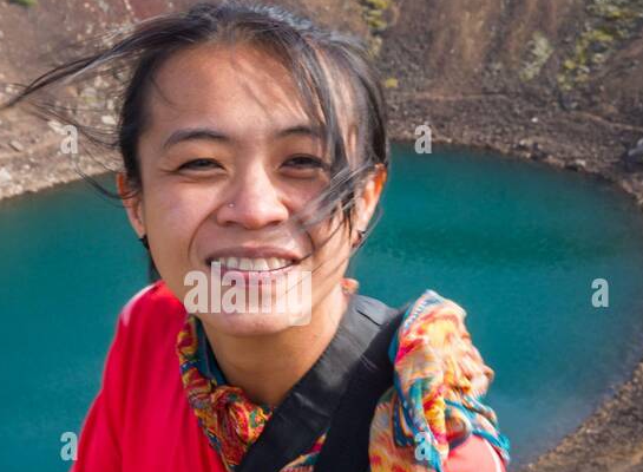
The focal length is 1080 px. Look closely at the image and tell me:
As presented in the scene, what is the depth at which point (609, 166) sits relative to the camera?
27.9 metres

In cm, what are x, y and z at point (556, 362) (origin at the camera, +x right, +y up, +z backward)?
(404, -221, -1883)

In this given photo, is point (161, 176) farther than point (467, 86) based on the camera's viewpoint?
No

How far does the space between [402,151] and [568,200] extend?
17.9 feet

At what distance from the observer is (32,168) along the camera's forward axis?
2787 centimetres

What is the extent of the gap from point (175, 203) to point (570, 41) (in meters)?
32.7

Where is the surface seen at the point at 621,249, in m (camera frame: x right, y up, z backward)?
(6.35, -0.33, -23.59)

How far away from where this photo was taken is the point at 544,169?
94.5 feet

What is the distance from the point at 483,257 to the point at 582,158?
6.23 metres

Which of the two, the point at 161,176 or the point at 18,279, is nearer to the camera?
the point at 161,176

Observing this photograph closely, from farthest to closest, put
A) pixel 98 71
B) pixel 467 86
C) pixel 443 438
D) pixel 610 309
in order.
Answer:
pixel 467 86, pixel 610 309, pixel 98 71, pixel 443 438

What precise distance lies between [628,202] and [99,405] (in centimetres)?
2505

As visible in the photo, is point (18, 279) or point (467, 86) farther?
point (467, 86)

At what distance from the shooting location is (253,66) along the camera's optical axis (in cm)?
183

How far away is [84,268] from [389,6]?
635 inches

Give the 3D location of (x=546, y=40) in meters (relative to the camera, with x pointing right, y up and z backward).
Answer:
(6.65, 5.73, -33.48)

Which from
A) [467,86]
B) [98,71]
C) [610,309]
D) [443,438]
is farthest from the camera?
[467,86]

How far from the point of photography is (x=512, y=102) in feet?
105

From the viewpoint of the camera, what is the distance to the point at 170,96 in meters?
1.84

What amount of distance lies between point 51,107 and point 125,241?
77.4 ft

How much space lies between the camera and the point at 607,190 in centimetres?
2701

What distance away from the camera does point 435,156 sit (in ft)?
99.1

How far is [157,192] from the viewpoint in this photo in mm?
1848
